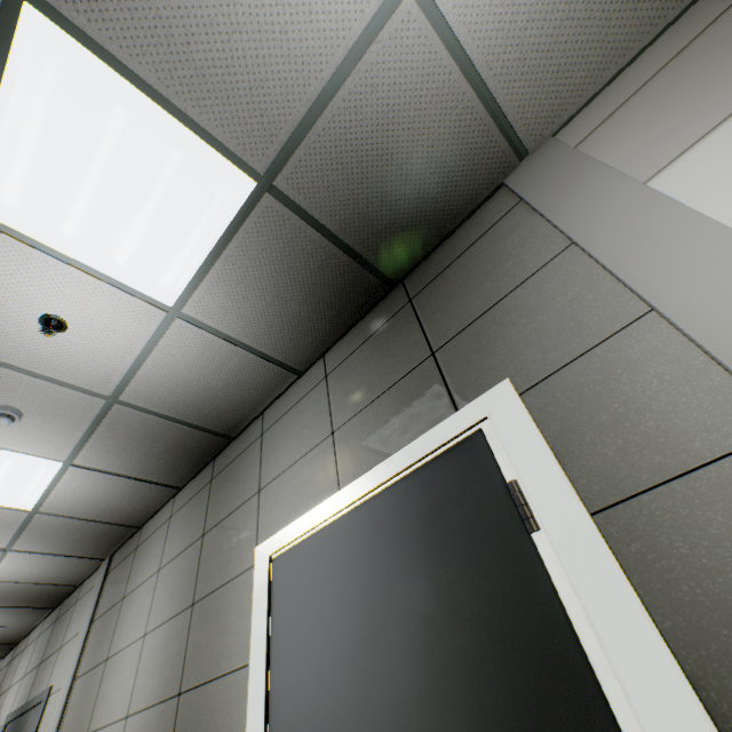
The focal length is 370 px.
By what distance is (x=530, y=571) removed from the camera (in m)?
1.16

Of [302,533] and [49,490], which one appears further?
[49,490]

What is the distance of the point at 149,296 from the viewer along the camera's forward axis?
7.23 ft

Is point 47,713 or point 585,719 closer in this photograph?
point 585,719

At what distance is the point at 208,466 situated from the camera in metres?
3.50

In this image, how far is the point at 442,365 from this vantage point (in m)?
1.84

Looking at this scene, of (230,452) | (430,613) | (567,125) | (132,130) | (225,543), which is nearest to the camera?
(430,613)

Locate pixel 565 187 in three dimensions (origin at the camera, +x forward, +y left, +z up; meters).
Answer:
(1.69, -0.92, 0.83)

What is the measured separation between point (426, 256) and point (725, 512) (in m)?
1.83

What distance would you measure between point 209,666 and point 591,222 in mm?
3103

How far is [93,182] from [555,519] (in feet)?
7.88

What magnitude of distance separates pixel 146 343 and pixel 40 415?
1125 mm

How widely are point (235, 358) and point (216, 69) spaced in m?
1.65

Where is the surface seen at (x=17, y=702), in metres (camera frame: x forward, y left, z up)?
(4.88, 4.65, -4.49)

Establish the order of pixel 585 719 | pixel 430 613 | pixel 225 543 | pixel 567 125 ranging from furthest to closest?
pixel 225 543 → pixel 567 125 → pixel 430 613 → pixel 585 719

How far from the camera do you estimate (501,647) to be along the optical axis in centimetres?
113

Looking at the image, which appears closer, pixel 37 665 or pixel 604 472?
pixel 604 472

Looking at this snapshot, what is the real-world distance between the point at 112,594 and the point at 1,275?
365cm

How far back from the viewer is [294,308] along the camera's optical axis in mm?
2410

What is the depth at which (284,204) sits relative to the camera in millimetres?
1955

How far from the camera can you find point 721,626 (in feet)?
2.78

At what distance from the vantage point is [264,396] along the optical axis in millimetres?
2955

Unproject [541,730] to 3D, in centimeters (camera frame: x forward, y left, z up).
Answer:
(99, -47, -98)
